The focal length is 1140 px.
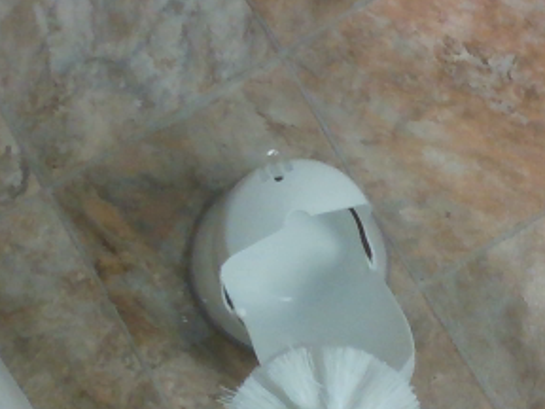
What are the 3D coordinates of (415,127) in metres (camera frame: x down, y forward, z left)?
(-0.050, 0.767, -0.093)

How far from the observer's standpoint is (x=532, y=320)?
29.26 inches

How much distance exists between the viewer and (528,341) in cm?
74.0

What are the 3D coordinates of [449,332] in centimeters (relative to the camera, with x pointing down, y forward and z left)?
(8.2, 73.9, -11.2)

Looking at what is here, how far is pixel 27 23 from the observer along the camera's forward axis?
0.77 m

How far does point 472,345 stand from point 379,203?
0.355 feet

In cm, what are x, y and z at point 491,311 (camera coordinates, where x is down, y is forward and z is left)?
(6.9, 74.3, -13.8)

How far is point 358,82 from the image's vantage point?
77.1 cm

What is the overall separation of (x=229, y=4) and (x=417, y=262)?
212 millimetres

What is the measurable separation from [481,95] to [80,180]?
0.882 feet

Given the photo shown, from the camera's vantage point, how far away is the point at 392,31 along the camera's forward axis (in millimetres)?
781

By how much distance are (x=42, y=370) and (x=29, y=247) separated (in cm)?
8.1

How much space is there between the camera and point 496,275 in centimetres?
74.8

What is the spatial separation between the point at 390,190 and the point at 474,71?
9.8cm

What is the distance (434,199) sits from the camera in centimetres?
75.7

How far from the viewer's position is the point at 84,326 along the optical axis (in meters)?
0.73

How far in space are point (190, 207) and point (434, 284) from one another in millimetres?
165

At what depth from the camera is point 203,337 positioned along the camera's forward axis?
73.1 centimetres
